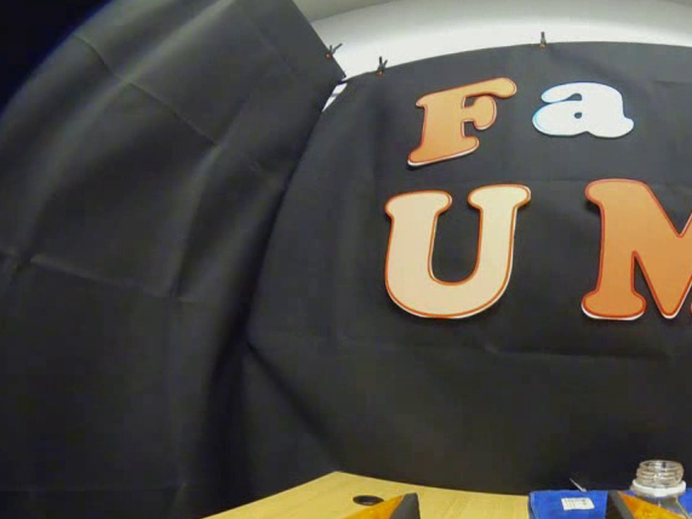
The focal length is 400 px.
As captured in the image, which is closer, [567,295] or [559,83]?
[567,295]

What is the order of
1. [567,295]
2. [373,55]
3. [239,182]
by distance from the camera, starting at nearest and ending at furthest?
1. [567,295]
2. [239,182]
3. [373,55]

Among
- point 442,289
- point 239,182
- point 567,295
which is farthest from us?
point 239,182

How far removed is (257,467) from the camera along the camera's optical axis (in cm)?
78.2

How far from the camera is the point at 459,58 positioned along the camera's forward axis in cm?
94.8

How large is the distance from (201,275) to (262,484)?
537mm

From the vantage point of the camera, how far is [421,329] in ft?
2.364

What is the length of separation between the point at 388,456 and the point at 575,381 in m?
0.408

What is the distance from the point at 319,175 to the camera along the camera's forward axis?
992 mm

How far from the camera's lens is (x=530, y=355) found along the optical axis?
59.6 cm

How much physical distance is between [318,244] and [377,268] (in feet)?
0.580

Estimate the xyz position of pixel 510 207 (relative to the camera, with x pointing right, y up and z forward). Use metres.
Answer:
(0.309, 0.122, 0.701)

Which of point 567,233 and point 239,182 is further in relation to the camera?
point 239,182

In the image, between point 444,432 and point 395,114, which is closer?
point 444,432

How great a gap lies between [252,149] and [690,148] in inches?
38.91

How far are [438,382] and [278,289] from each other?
1.500 ft

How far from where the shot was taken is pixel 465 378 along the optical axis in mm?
646

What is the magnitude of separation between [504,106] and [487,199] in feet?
0.982

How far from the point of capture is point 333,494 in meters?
0.590

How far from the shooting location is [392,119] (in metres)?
0.953

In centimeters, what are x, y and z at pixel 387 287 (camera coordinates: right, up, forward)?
(8.4, -6.6, 78.5)

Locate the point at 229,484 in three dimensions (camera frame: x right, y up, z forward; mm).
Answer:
(-325, -525, 729)

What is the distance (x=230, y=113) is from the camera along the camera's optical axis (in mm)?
881
